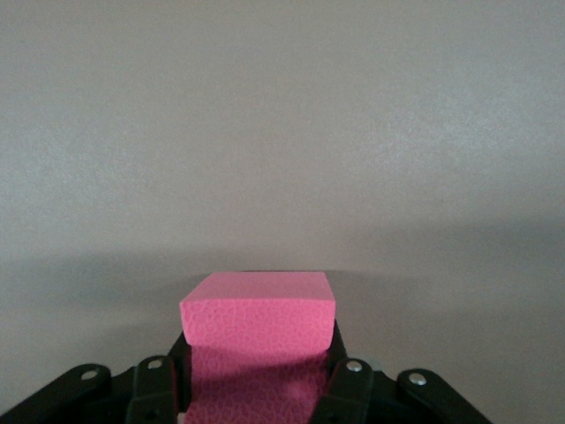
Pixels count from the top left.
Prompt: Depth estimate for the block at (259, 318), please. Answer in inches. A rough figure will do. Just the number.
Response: 5

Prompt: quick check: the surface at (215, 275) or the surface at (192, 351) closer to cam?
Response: surface at (192, 351)

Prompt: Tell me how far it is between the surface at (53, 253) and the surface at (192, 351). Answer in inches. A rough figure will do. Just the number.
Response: 5

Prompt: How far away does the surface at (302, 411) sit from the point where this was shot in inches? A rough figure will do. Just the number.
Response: 5

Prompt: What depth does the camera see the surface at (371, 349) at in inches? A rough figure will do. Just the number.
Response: 8

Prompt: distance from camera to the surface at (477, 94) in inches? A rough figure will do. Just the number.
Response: 7

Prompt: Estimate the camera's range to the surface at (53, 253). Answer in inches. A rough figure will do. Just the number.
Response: 8

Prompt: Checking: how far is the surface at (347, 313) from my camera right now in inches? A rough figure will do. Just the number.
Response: 8

